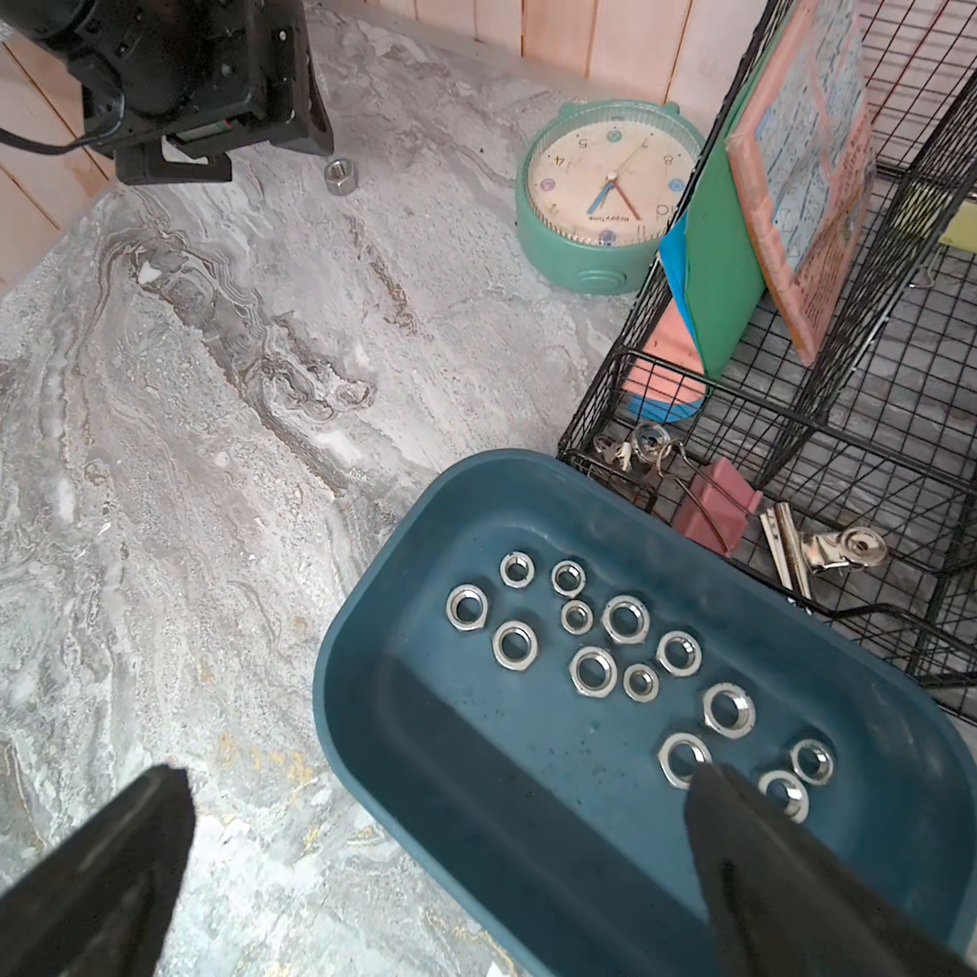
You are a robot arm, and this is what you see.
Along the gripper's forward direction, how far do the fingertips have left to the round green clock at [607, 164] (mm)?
approximately 356 millimetres
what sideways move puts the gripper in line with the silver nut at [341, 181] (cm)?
left by 8.6 centimetres
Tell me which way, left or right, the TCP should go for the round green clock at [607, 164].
right
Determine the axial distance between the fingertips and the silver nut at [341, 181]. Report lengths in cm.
approximately 42.4 centimetres
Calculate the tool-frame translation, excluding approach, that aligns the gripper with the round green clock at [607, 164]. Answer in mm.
right by 106 millimetres, up by 102 millimetres
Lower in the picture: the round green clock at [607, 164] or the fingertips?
the fingertips
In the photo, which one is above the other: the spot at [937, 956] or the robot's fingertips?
the robot's fingertips
